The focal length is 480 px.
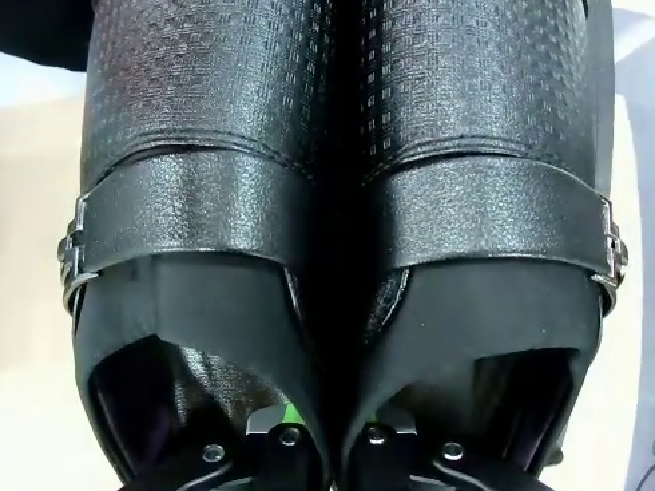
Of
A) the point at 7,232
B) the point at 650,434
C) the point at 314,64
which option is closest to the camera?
the point at 314,64

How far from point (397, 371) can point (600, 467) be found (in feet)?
0.916

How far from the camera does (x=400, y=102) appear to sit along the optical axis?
0.107 m

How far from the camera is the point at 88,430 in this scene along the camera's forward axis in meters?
0.275

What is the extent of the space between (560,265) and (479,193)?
23 mm

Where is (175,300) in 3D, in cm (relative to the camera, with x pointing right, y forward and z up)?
(-3.1, 9.4, -1.1)

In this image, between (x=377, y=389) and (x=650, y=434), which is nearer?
(x=377, y=389)

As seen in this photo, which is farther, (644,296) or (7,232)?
(644,296)

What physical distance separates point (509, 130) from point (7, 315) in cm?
32.1

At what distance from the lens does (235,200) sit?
0.325 feet

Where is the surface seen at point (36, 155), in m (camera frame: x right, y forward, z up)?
(-0.193, 0.276, 0.059)

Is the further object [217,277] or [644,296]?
[644,296]

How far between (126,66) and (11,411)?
0.292 metres

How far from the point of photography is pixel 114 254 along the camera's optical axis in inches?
3.87

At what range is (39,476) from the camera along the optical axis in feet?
0.902

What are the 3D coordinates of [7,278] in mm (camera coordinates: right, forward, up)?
(-216, 276, -23)

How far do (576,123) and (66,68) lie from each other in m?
0.308

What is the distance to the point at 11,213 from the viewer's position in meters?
0.276

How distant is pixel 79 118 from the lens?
0.278 meters

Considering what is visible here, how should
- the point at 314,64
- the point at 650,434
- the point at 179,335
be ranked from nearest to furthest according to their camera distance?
the point at 179,335 → the point at 314,64 → the point at 650,434

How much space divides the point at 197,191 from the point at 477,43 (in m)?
0.071

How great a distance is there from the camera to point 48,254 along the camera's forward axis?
27.5cm

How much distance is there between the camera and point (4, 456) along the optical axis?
0.903 ft
